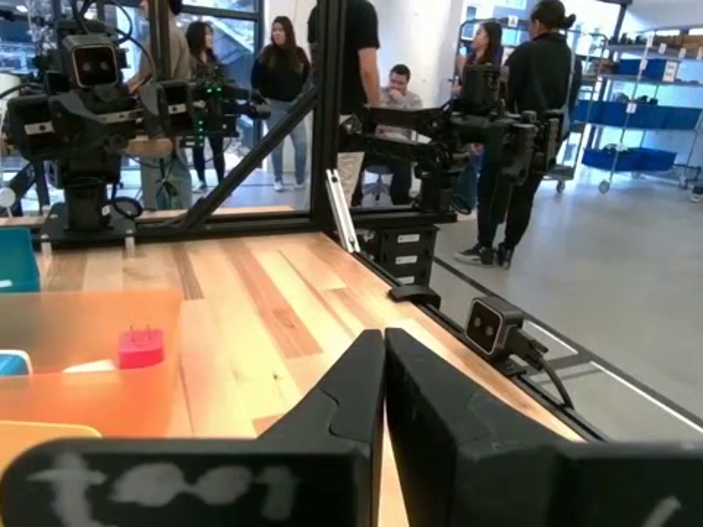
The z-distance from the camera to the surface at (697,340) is 8 ft.
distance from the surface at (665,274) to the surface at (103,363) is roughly 12 ft
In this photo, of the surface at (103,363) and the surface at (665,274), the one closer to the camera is the surface at (103,363).
